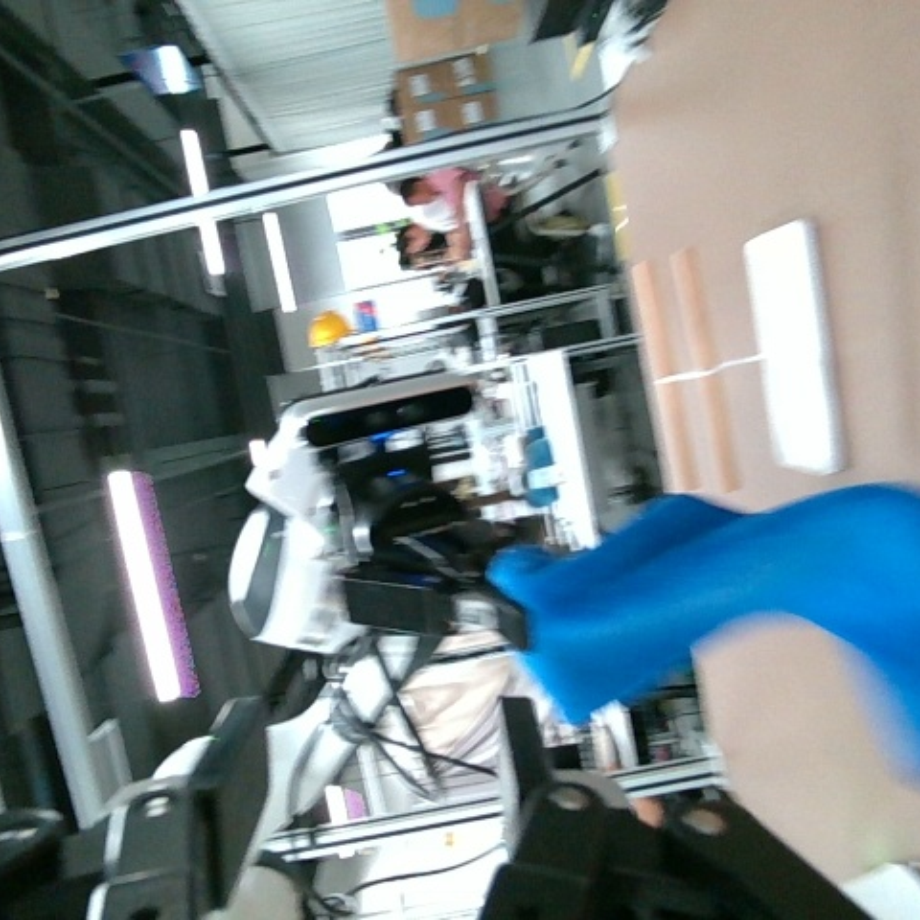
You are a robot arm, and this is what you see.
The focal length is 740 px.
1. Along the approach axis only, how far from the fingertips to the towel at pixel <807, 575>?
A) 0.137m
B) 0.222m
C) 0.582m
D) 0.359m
A
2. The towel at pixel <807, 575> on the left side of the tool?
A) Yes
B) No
B
